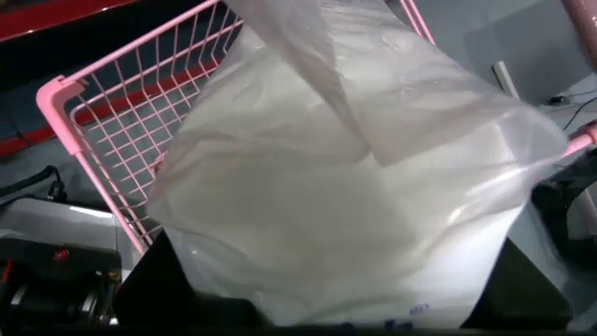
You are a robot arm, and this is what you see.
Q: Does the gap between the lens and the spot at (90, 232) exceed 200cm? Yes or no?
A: No.
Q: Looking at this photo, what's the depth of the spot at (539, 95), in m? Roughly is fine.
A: 1.48m.
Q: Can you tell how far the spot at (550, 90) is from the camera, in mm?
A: 1508mm.
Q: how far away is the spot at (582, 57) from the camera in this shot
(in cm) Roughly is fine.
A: 158cm.
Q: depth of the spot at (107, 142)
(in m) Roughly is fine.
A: 0.95m.
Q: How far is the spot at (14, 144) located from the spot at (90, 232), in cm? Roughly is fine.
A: 37cm.
